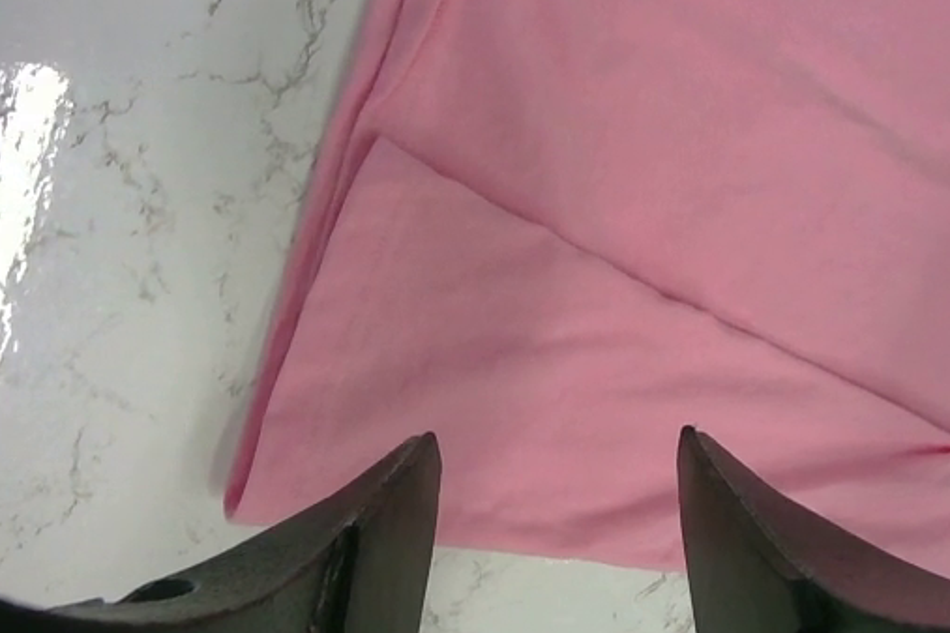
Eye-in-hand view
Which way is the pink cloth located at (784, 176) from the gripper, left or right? Right
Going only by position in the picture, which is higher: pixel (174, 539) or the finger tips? The finger tips
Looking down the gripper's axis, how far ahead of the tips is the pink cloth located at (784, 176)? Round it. 0.18m
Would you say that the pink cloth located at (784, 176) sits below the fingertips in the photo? No
